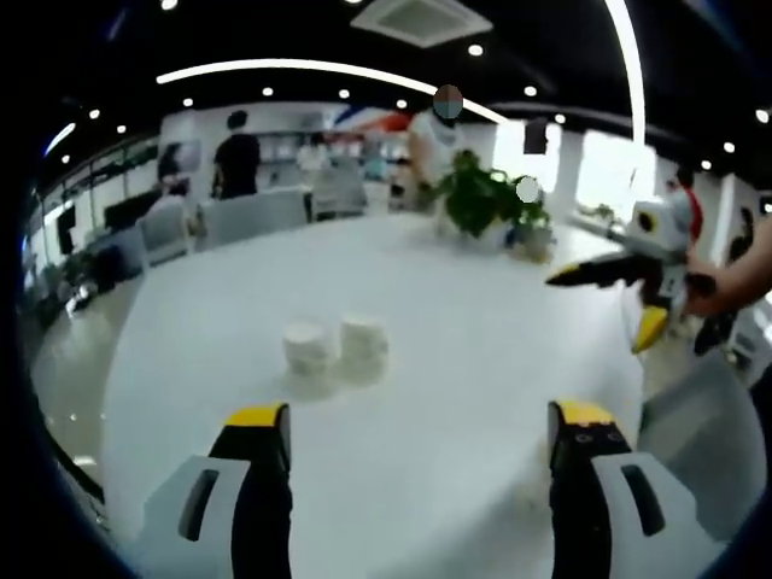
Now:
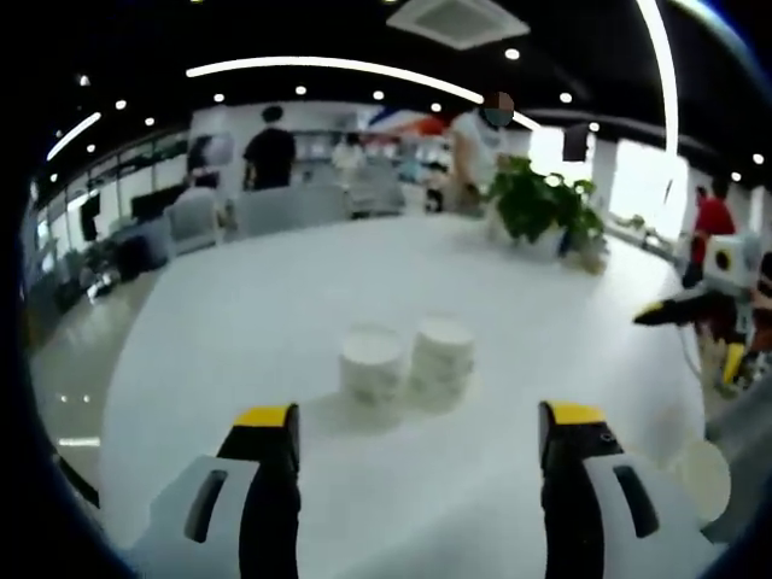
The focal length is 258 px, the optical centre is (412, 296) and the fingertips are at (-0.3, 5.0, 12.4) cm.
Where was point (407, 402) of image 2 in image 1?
[340, 380]
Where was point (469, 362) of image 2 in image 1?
[383, 343]
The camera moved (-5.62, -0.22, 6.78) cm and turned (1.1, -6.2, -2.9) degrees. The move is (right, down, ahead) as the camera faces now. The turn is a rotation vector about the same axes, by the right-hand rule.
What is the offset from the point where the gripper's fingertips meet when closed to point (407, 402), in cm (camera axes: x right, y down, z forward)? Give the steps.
In image 1: (340, 380)
Lens distortion: too large to triangulate
Estimated depth ≈ 25.9 cm
Right of the camera ≈ -0.6 cm
Down from the camera ≈ 11.3 cm
From the fingertips = (right, down, depth) - fingertips = (-0.6, 11.3, 25.9) - (-0.3, 5.0, 12.4) = (-0.3, 6.3, 13.5) cm
Would the fingertips close on that exact spot? no
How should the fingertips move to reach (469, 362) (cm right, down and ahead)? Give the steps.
In image 1: (383, 343)
Lens distortion: small
Without the rotation = (383, 343) rotated by (-1.1, 6.2, 2.9) degrees = (409, 347)
Disparity in x = 409 - 469 = -60 px
Pixels from centre = 409 - 412 = -3 px
Depth = (focal length · move right - pixels from centre · move ahead) / disparity = (258 · (-5.62) - (-3) · 6.78) / (-60) = (-1449.96 - (-20.34)) / (-60) = -1429.62 / (-60) = 23.8 cm
Right of the camera ≈ 5.5 cm
Down from the camera ≈ 6.3 cm
From the fingertips = (right, down, depth) - fingertips = (5.5, 6.3, 23.8) - (-0.3, 5.0, 12.4) = (5.8, 1.3, 11.4) cm
Would the fingertips close on that exact spot? no
